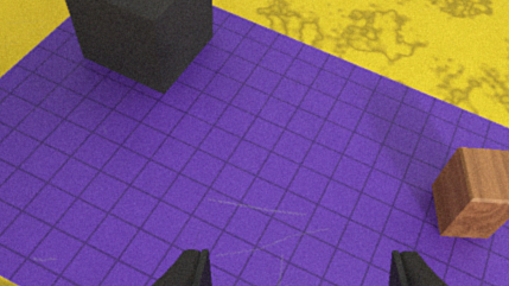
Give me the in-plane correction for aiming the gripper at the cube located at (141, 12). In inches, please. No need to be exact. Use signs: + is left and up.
[3, 2]
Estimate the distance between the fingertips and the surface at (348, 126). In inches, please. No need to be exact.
6
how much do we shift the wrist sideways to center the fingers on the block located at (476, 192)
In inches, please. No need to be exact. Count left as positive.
-3
